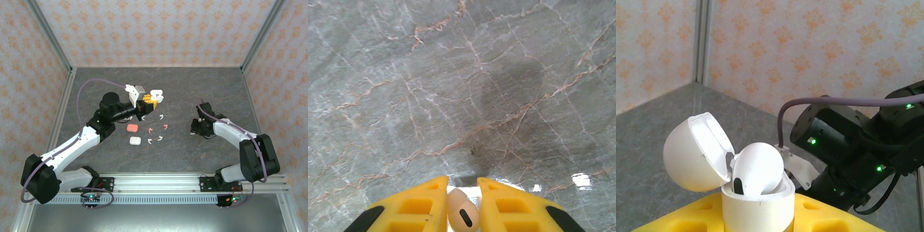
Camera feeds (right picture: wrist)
The estimated width of the white earbud @ (757, 169) is 1.4 cm.
